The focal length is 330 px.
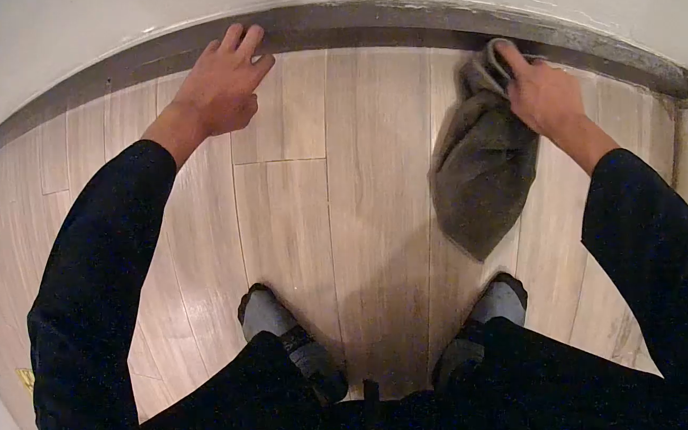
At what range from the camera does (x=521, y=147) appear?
40.7 cm

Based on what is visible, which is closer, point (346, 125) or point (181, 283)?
point (346, 125)

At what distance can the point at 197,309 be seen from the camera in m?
0.547

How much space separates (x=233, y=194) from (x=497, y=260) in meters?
0.437

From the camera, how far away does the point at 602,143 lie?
263 millimetres

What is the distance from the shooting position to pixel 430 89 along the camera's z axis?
17.14 inches

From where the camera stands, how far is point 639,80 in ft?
1.224

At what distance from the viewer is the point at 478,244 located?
476mm

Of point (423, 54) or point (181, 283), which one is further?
point (181, 283)

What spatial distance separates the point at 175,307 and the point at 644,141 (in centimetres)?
95.2

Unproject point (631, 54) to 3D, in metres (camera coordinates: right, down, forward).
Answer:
(0.411, -0.256, 0.300)

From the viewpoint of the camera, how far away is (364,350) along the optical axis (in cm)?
53.3

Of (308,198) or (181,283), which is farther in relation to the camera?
(181,283)

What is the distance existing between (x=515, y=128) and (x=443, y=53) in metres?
0.155

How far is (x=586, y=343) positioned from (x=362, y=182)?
565mm

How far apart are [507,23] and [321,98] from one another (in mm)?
278

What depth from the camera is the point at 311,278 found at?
0.515m

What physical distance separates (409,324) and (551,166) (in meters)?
0.355

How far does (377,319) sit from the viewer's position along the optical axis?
52.2cm

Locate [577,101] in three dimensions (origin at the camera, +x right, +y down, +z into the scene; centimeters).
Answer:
(27.9, -14.7, 30.9)

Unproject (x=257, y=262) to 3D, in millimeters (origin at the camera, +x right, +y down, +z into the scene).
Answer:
(-142, 75, 515)
